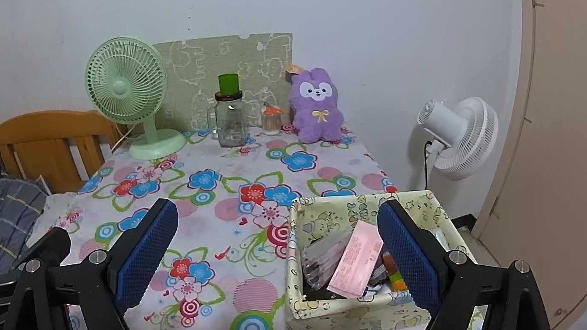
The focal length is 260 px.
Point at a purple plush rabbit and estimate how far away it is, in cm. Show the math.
Location: (317, 107)
Endpoints: (292, 109), (337, 103)
Apparent size = sqrt((337 - 292)**2 + (109 - 103)**2) = 45 px
Actual size ~ 12.5 cm
Distance from the camera = focal length * actual size / apparent size = 260 * 12.5 / 45 = 72.2 cm
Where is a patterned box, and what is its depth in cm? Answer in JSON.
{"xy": [364, 310], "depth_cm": 18.0}
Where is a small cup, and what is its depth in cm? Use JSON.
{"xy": [271, 122], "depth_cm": 74.4}
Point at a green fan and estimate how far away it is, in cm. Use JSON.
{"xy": [131, 98], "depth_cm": 53.5}
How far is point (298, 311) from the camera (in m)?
0.180
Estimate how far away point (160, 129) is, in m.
0.809
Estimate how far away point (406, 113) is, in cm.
86.0
